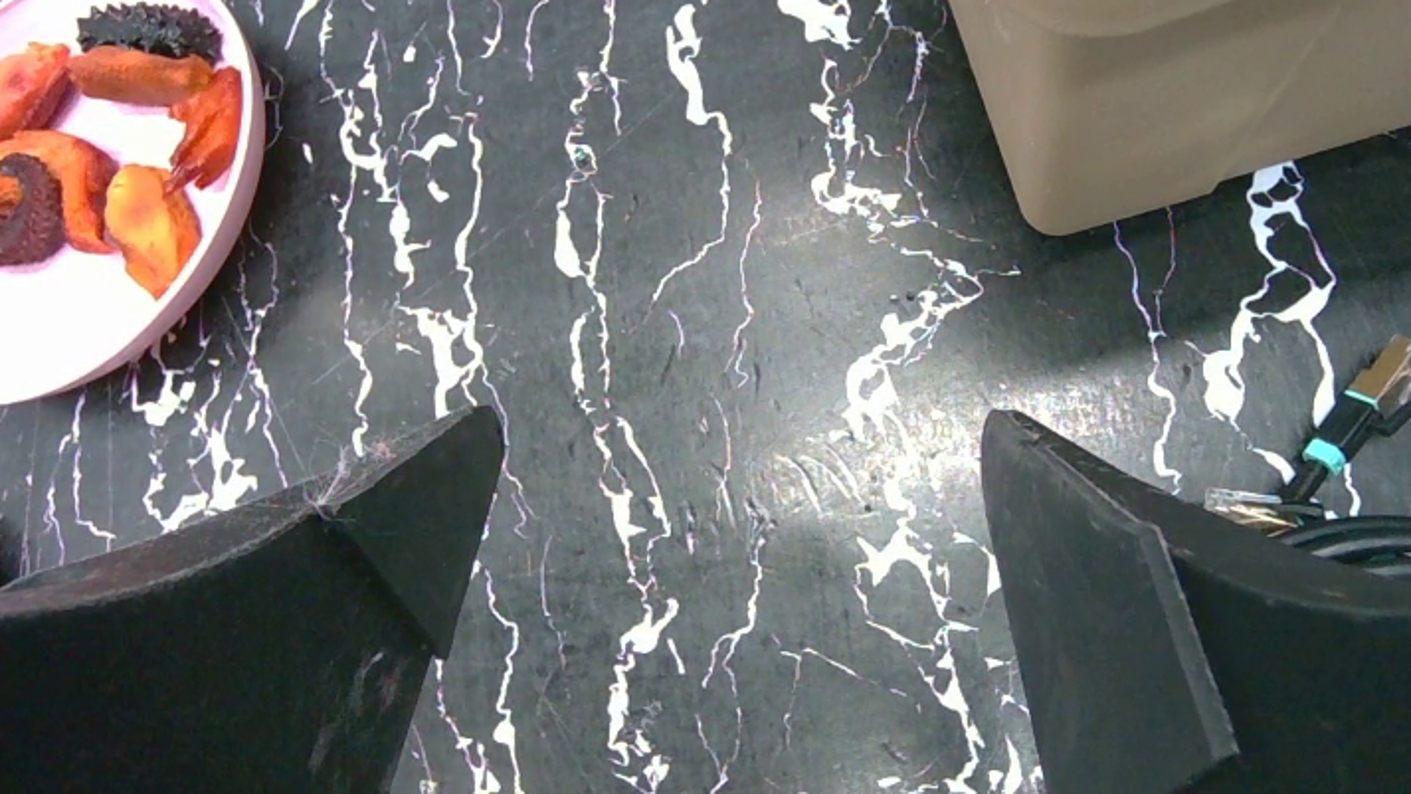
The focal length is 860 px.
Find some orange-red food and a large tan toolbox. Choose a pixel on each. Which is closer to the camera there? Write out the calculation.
Orange-red food: pixel (149, 210), depth ≈ 34.3 cm
Large tan toolbox: pixel (1378, 10), depth ≈ 17.1 cm
Compare the depths: 17.1 < 34.3
Closer: large tan toolbox
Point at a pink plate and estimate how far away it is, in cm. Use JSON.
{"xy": [44, 323], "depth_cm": 36.1}
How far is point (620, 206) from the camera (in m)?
0.318
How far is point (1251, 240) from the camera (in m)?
0.264
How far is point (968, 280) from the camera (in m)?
0.281
